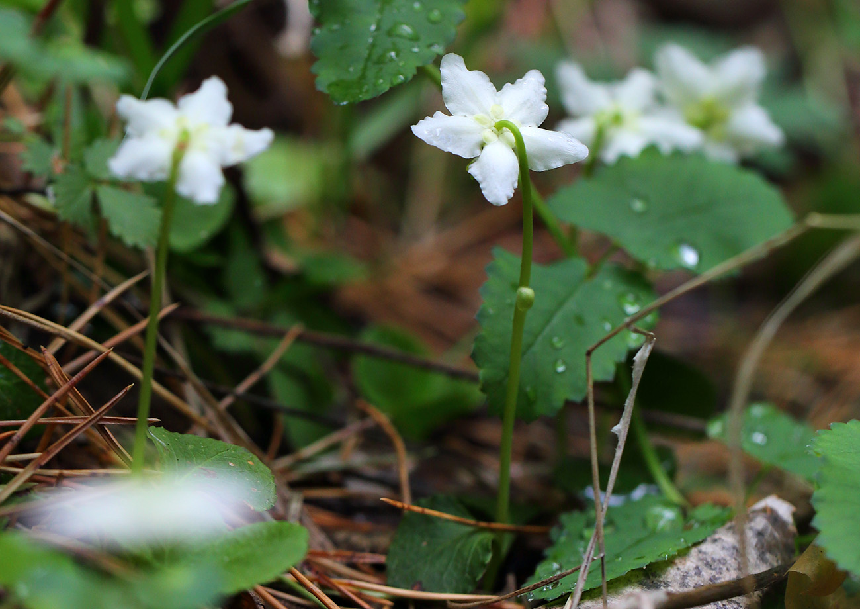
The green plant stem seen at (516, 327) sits 95 mm from the camera.
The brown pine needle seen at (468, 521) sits 105 mm from the camera.
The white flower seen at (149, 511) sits 81 mm from the camera.
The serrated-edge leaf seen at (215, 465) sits 91 mm from the camera.
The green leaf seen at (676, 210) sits 126 mm from the camera.
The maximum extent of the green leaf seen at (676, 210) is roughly 35 mm.
